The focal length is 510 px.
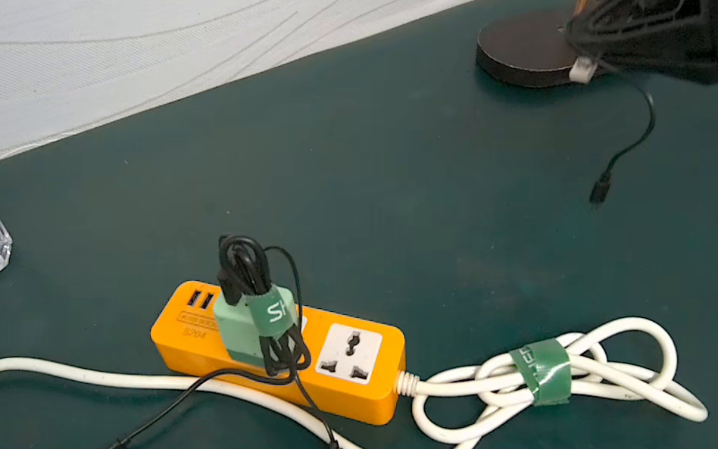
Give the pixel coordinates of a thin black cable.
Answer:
(647, 129)

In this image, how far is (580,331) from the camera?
0.336 metres

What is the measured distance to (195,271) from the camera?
39.2 cm

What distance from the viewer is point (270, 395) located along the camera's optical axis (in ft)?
1.008

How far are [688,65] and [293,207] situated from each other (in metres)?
0.289

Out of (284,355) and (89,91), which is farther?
(89,91)

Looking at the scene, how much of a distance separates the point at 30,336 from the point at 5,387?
3.7 centimetres

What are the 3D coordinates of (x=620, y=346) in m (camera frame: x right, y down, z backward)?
(0.174, 0.076, -0.326)

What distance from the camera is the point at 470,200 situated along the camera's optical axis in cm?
42.8

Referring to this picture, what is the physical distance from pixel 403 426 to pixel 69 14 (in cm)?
42.0

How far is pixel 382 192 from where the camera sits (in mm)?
440

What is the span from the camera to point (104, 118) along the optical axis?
20.25 inches

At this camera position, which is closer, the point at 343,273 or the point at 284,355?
the point at 284,355

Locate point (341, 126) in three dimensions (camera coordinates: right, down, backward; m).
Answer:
(-0.016, -0.088, -0.509)

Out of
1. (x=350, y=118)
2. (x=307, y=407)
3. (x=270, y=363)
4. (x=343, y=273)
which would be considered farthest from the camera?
(x=350, y=118)

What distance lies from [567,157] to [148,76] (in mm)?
405

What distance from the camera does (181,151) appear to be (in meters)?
0.496

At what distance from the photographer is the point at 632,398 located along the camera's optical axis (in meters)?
0.290
